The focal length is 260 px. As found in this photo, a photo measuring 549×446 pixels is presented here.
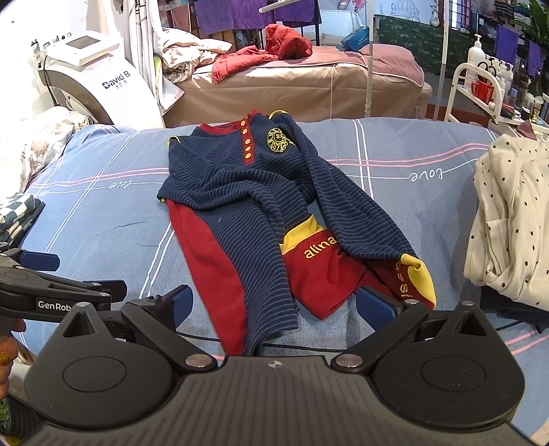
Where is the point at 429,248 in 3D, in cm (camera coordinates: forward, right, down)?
(31.2, 20.9, 3.4)

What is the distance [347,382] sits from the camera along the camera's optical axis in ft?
0.158

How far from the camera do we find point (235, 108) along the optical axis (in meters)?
1.173

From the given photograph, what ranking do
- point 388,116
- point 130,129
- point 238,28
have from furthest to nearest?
point 238,28, point 388,116, point 130,129

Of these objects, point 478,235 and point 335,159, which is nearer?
point 478,235

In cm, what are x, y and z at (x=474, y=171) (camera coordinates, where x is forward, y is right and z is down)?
(33.8, 33.4, -9.0)

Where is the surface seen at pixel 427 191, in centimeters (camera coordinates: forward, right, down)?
(37.4, 24.7, -5.4)

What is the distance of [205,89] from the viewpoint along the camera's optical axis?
1.125 meters

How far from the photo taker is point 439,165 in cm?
39.3

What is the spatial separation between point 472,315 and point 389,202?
0.332m

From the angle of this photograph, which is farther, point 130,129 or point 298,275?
point 130,129

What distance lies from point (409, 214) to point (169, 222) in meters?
0.386

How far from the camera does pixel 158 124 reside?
1102 mm

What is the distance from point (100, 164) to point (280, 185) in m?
0.535

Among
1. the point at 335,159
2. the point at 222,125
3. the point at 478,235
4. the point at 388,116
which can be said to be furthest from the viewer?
the point at 388,116

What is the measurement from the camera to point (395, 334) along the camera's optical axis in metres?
0.066

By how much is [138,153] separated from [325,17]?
281.4 cm

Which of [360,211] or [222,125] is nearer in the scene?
[360,211]

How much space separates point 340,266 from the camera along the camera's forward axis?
0.293 m

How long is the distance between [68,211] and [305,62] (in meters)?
1.128

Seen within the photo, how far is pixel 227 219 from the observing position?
1.132ft

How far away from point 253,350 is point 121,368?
0.188 m

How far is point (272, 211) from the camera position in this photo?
12.52 inches
